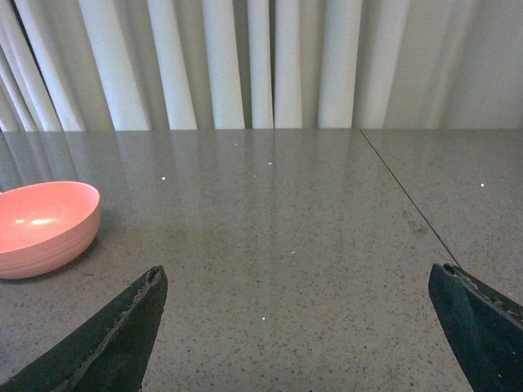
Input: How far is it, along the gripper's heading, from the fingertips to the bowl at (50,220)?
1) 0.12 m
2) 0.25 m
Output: 2
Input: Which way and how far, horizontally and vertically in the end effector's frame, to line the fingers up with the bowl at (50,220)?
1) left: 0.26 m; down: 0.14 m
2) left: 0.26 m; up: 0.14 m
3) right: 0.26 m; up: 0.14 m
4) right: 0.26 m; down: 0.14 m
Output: 1
